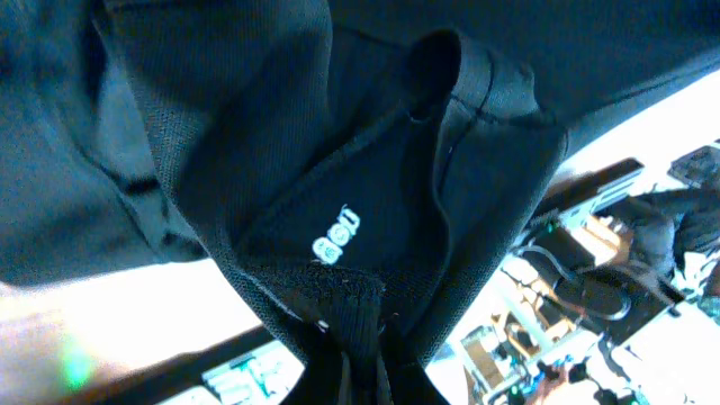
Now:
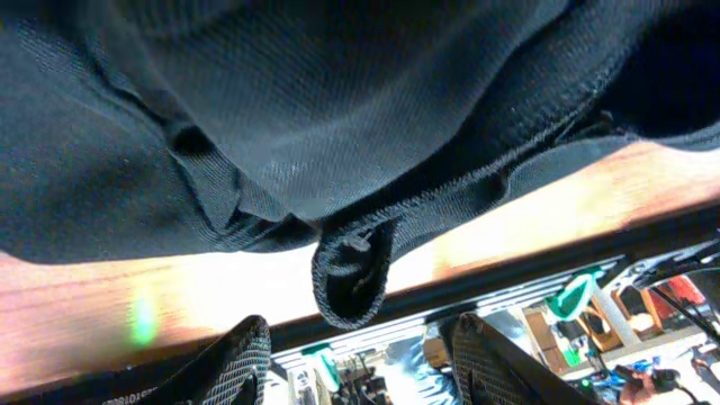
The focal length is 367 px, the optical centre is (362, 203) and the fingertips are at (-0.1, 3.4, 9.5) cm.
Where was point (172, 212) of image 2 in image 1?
[121, 237]
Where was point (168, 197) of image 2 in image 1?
[117, 227]
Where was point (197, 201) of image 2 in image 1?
[139, 229]
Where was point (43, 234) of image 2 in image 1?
[24, 263]
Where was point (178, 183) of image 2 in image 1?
[124, 217]
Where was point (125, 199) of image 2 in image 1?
[87, 231]
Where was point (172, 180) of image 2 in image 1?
[120, 215]
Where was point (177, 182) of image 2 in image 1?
[124, 216]
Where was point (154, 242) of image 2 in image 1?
[108, 260]
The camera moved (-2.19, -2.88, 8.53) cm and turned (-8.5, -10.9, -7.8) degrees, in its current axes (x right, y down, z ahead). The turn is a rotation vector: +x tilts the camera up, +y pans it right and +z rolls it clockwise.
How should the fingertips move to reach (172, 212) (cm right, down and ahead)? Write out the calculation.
Match in image 1: (121, 237)
Lens distortion: small
With the camera's turn undone = (121, 237) rotated by (8.5, 10.9, 7.8) degrees = (212, 156)
Parallax in y = 156 - 212 = -56 px
Pixels from centre = 156 - 203 = -47 px
Depth = (focal length · move down - pixels from centre · move ahead) / parallax = (367 · (-2.88) - (-47) · 8.53) / (-56) = (-1056.96 - (-400.91)) / (-56) = -656.05 / (-56) = 11.7 cm
Right of the camera = (x - centre x) · depth / focal length = (172 - 362) · 11.7 / 367 = -6.1 cm
Down from the camera = (y - centre y) · depth / focal length = (212 - 203) · 11.7 / 367 = 0.3 cm
Offset = (right, down, depth) - fingertips = (-6.1, 0.3, 11.7) - (-0.1, 3.4, 9.5) = (-6.0, -3.1, 2.2) cm
Between the fingers? no
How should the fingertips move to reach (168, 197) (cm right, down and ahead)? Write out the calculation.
Match in image 1: (117, 227)
Lens distortion: small
With the camera's turn undone = (117, 227) rotated by (8.5, 10.9, 7.8) degrees = (209, 147)
Parallax in y = 147 - 197 = -50 px
Pixels from centre = 147 - 203 = -56 px
Depth = (focal length · move down - pixels from centre · move ahead) / parallax = (367 · (-2.88) - (-56) · 8.53) / (-50) = (-1056.96 - (-477.68)) / (-50) = -579.28 / (-50) = 11.6 cm
Right of the camera = (x - centre x) · depth / focal length = (168 - 362) · 11.6 / 367 = -6.1 cm
Down from the camera = (y - centre y) · depth / focal length = (197 - 203) · 11.6 / 367 = -0.2 cm
Offset = (right, down, depth) - fingertips = (-6.1, -0.2, 11.6) - (-0.1, 3.4, 9.5) = (-6.0, -3.6, 2.1) cm
Between the fingers? no
